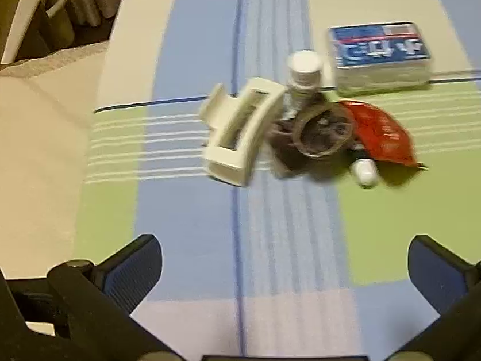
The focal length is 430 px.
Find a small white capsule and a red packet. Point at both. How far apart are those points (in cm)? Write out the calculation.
Small white capsule: at (365, 172), depth ≈ 29.8 cm
Red packet: at (381, 133), depth ≈ 29.5 cm
Offset in the image plane ≈ 2.9 cm
Depth offset = 29.8 - 29.5 = 0.3 cm
Straight-line distance = √(offset in the image plane² + depth offset²) = √(2.9² + 0.3²) = 2.9 cm
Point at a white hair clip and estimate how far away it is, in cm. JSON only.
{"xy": [240, 130], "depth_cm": 31.7}
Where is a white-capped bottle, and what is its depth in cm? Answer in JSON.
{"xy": [304, 76], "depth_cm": 32.0}
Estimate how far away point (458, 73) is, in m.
0.369
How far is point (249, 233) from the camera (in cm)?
28.7
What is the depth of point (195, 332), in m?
0.245
